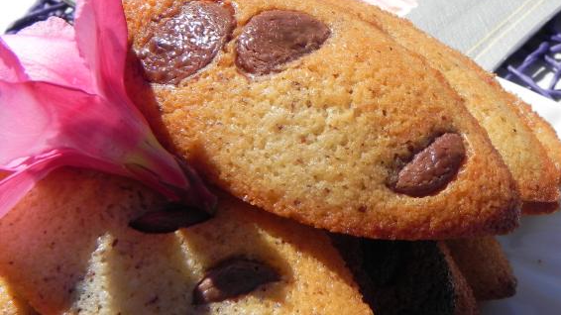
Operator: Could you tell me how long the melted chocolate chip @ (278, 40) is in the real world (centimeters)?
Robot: around 1.9 cm
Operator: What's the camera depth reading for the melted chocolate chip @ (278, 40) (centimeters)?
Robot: around 19.9 cm
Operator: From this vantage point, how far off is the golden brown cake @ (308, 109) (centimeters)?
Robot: around 19.2 cm
